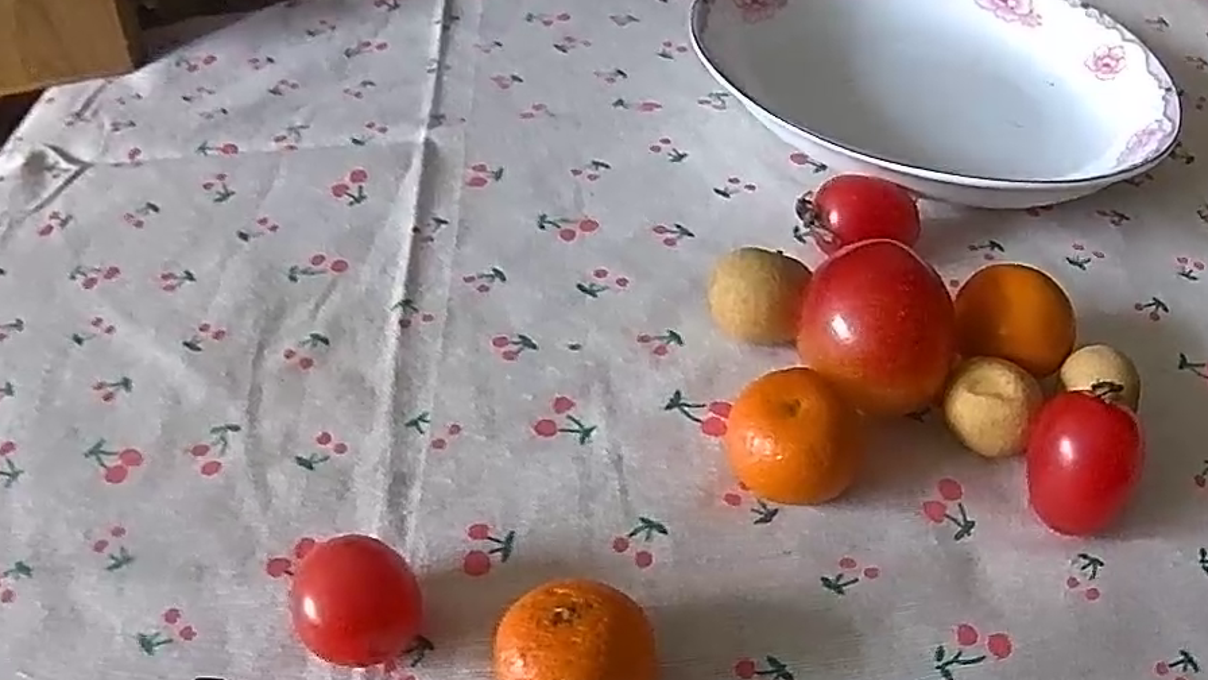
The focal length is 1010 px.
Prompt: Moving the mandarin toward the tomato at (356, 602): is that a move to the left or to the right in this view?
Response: left

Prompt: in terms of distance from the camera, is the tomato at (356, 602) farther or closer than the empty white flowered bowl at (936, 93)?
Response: closer

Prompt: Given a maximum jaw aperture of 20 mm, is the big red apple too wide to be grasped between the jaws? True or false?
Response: true

